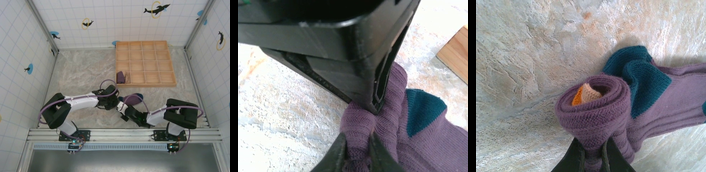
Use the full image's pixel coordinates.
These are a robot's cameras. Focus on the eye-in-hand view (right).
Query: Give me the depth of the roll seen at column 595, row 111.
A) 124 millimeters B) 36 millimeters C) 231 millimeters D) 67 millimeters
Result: D)
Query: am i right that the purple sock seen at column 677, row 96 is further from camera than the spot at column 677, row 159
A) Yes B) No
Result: B)
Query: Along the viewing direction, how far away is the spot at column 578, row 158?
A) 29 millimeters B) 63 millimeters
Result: B)
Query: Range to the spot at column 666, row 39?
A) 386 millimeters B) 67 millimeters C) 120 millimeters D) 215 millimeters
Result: C)
